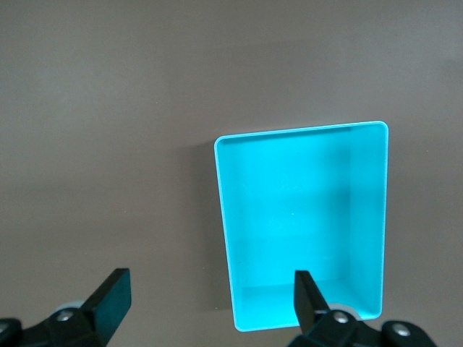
### Give the lateral move that would center the gripper on the turquoise plastic bin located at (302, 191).
13.9 cm right

### How far forward is the turquoise plastic bin, measured from the fingertips along where the gripper points?
34.0 cm

